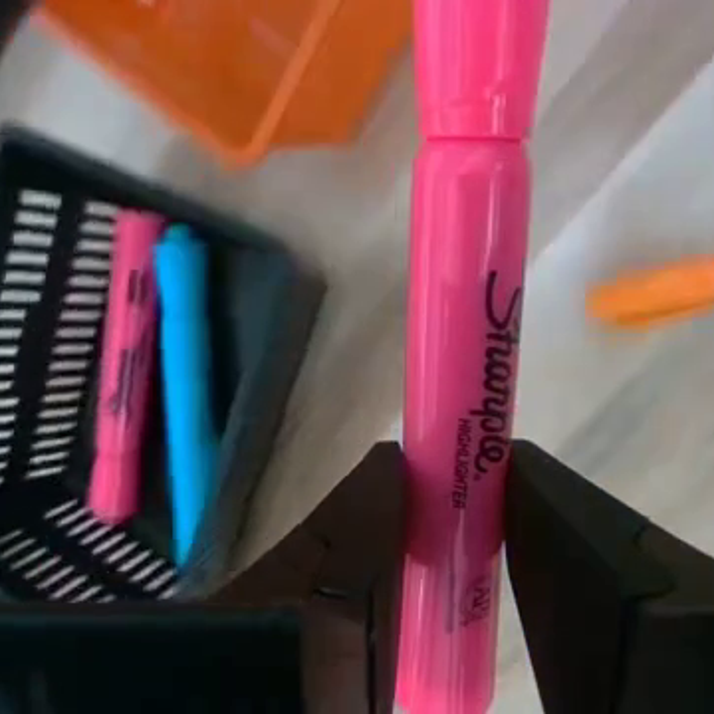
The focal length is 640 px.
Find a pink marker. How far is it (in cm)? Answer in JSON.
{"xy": [465, 338], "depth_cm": 8.7}
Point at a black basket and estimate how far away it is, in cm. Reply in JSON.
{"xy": [0, 399], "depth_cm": 23.8}
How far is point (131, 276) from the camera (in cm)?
22.6
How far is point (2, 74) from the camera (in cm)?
26.5
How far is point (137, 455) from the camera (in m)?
0.24
